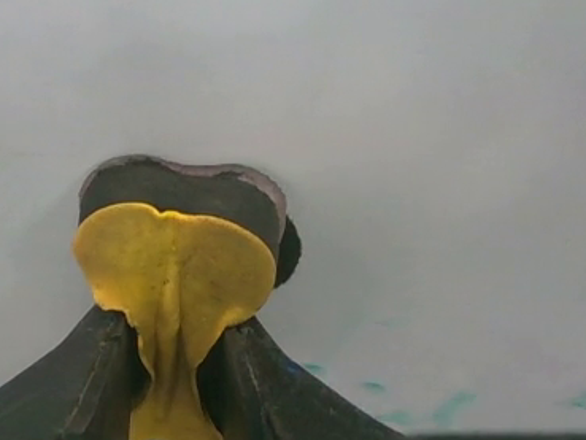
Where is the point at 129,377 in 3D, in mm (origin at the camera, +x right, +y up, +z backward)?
(-30, -28, -121)

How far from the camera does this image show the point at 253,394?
93 millimetres

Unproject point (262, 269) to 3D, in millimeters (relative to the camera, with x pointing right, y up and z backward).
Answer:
(-5, -8, -112)

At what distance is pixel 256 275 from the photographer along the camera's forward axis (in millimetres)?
113

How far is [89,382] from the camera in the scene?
0.305ft

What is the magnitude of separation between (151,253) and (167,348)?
1.9 cm

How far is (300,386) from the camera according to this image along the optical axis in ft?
0.32

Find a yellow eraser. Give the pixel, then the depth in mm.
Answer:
[175, 258], 110 mm

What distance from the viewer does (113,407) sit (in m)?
0.10

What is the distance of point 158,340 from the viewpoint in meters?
0.12

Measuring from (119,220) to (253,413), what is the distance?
0.04 m

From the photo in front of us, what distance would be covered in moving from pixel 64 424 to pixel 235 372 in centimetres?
3.2

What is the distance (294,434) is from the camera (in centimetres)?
7.8

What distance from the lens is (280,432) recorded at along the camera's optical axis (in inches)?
3.07
